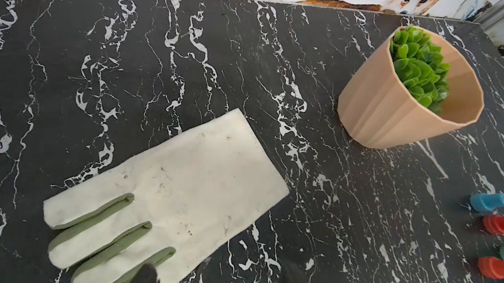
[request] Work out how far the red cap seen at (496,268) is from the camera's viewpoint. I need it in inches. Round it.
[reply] 14 inches, roughly.
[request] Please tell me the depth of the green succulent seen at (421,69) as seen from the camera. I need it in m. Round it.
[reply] The depth is 0.31 metres.
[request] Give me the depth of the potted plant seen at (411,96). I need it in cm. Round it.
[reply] Somewhere near 29 centimetres.
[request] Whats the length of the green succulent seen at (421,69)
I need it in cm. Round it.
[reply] 10 centimetres, roughly.
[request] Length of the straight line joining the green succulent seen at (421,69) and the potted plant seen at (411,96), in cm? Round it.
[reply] roughly 5 centimetres
